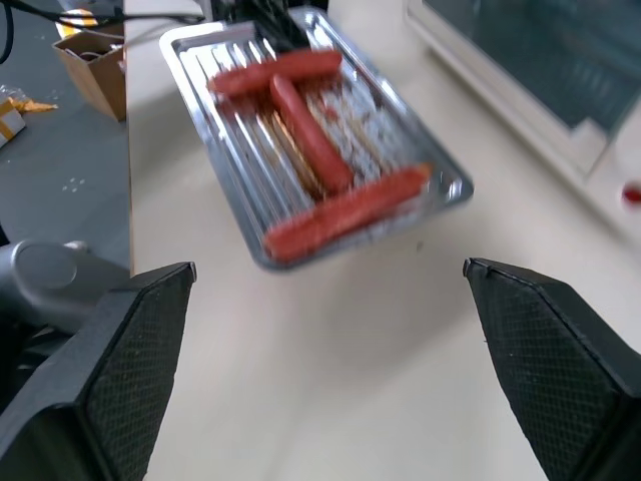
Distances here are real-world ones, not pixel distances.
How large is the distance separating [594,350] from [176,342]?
80mm

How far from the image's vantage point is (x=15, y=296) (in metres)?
0.34

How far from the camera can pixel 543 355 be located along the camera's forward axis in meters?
0.07

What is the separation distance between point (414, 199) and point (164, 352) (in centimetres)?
17.5

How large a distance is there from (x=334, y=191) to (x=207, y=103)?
0.11 m

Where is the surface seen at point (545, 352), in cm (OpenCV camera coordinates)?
(4.1, 2.0, 7.0)

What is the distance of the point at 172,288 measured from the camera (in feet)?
0.29

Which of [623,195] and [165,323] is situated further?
[623,195]

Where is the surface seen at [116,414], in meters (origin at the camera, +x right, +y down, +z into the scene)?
(-0.031, 0.027, 0.061)

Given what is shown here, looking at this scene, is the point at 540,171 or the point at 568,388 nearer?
the point at 568,388

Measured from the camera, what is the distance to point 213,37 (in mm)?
295

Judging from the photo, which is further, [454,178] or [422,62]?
[422,62]

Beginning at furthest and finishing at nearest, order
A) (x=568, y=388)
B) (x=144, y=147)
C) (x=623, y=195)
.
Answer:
(x=144, y=147)
(x=623, y=195)
(x=568, y=388)

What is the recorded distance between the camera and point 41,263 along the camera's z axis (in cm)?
37.0

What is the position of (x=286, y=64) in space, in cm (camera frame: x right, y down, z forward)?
(-1.9, -12.0, 26.8)

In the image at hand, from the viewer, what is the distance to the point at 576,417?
62mm

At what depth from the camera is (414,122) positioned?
0.26 meters

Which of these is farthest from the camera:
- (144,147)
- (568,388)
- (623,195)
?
(144,147)

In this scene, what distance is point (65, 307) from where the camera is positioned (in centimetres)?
37.0

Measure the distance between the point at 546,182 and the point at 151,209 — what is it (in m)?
0.28

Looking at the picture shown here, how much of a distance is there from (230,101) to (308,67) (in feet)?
0.20

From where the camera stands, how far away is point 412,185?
214 millimetres
